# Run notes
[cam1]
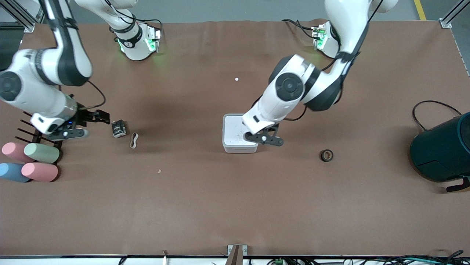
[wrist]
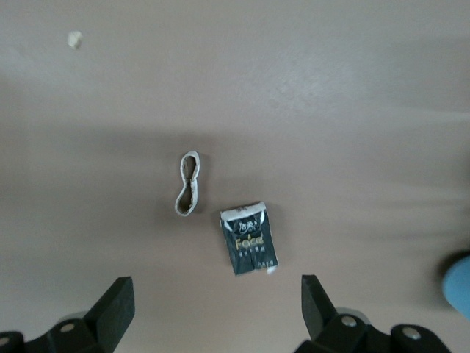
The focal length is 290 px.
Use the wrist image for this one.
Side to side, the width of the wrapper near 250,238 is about 4.9 cm.
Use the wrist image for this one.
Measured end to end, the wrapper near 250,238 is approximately 7.4 cm.
